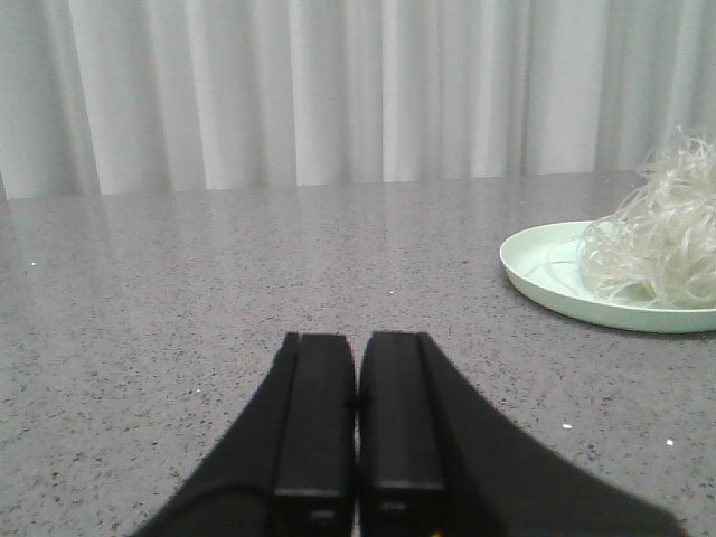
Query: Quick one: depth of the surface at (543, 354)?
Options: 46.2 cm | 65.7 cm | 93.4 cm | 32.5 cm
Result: 32.5 cm
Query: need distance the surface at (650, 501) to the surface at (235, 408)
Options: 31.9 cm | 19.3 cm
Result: 19.3 cm
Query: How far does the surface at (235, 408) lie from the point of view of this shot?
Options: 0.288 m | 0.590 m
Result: 0.288 m
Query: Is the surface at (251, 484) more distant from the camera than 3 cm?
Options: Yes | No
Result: Yes
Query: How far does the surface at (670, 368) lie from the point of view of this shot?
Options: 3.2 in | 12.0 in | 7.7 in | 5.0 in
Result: 12.0 in
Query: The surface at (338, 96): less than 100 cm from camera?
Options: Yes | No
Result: Yes
